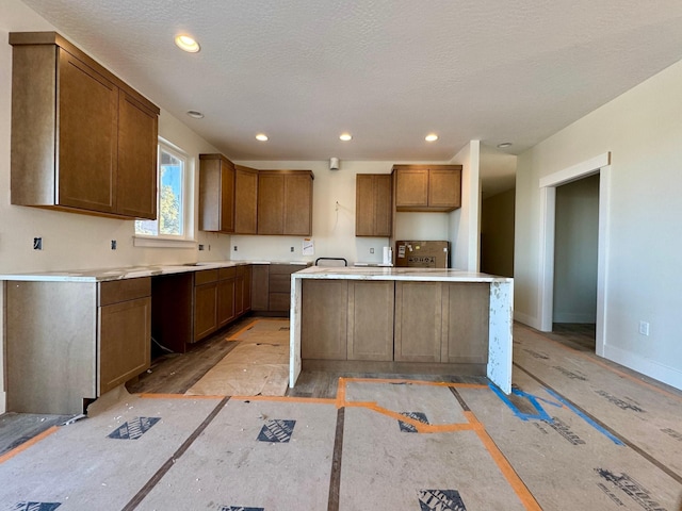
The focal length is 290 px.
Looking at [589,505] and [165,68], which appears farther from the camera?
[165,68]

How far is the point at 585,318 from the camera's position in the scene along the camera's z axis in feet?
15.7

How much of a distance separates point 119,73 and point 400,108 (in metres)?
2.70

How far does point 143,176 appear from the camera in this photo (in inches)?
104

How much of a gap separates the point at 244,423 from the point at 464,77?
3.20m

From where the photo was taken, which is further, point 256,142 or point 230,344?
point 256,142

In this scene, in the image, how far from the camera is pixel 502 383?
7.58 ft

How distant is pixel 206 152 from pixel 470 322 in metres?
4.23

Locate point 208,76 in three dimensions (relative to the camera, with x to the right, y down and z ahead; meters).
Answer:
(-1.19, -1.61, 2.64)

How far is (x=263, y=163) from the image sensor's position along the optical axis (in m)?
5.36

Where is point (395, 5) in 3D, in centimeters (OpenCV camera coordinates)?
(35, -157, 185)

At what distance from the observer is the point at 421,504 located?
4.10ft

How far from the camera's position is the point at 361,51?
228 cm

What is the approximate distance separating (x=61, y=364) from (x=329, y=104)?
3.11m

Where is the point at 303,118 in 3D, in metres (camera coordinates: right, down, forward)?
(-0.45, -1.63, 3.51)

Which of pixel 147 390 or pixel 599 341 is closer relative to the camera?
pixel 147 390

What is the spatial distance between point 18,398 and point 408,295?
2.81 meters

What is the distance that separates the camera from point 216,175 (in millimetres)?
4254

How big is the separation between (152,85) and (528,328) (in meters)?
5.47

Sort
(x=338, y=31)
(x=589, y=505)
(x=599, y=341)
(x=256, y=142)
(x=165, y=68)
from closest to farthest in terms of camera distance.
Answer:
(x=589, y=505) → (x=338, y=31) → (x=165, y=68) → (x=599, y=341) → (x=256, y=142)

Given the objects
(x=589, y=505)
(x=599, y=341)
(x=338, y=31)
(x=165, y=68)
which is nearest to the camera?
(x=589, y=505)

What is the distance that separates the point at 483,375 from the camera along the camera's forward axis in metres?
2.62

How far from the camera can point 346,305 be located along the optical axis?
8.67 feet
